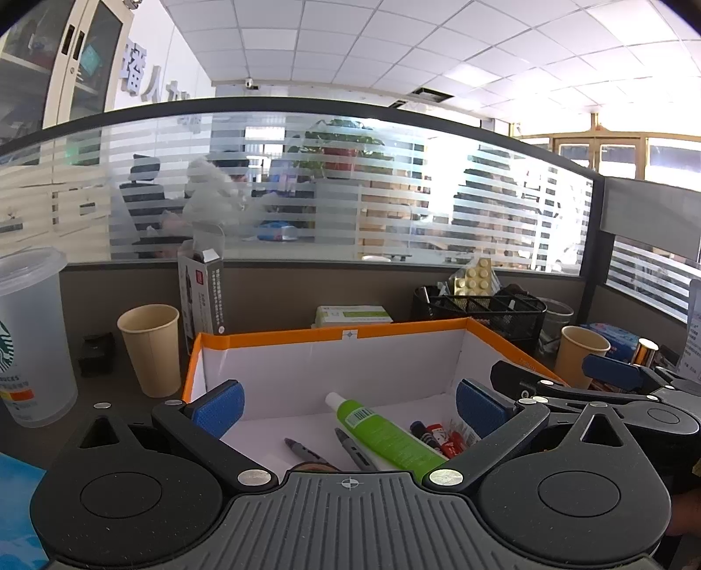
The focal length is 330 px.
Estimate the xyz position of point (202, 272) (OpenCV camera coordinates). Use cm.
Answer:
(-16.6, -3.4, 33.7)

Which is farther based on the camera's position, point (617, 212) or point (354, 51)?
point (354, 51)

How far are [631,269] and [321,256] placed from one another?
569 mm

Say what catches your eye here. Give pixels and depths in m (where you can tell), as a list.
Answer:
- large plastic cup [31, 337]
- green tube [386, 433]: 0.266 m
- orange-rimmed white box [350, 335]: 0.311 m
- grey carton [203, 296]: 0.349 m

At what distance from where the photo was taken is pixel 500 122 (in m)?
4.587

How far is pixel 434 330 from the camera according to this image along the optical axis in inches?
13.43

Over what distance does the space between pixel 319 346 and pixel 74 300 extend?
397mm

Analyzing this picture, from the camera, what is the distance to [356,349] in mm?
318

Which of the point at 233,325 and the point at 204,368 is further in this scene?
the point at 233,325

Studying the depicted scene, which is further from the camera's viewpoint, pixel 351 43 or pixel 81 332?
pixel 351 43

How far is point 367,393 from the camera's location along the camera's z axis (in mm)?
342

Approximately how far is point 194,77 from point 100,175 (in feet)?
12.471

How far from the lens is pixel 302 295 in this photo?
442 millimetres

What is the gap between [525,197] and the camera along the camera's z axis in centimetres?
46.6

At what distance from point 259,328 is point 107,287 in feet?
0.784

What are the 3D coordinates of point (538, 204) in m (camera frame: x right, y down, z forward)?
(0.318, -0.166, 0.475)

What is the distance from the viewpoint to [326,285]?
44.3 centimetres

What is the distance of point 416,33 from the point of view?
2280 mm
